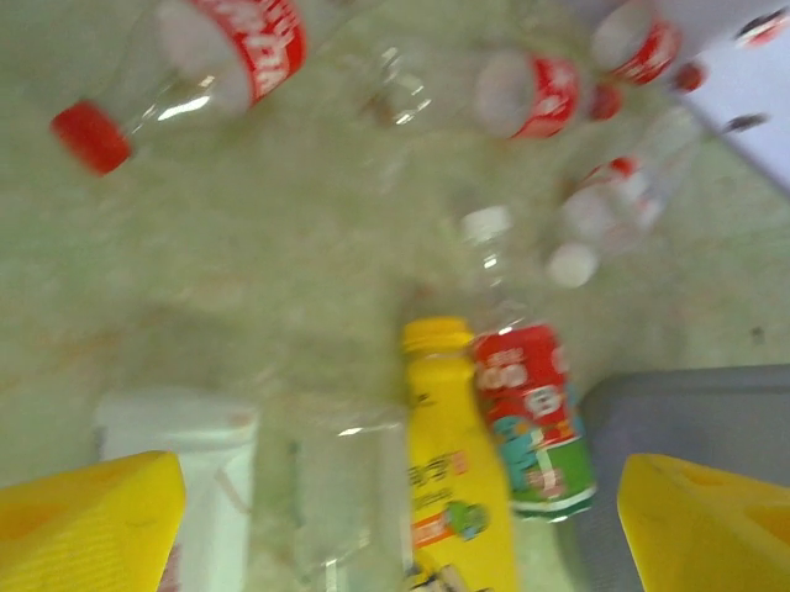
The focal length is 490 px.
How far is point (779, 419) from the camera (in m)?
0.280
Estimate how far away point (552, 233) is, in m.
0.420
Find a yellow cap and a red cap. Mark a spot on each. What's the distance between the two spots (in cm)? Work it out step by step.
Yellow cap: at (435, 332), depth ≈ 30.1 cm
Red cap: at (83, 128), depth ≈ 21.1 cm
Gap in the image plane ≈ 18.8 cm
Depth gap = 30.1 − 21.1 = 9.0 cm
Straight-line distance = √(gap in the image plane² + depth gap²) = √(18.8² + 9.0²) = 20.8 cm
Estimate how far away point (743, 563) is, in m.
0.063
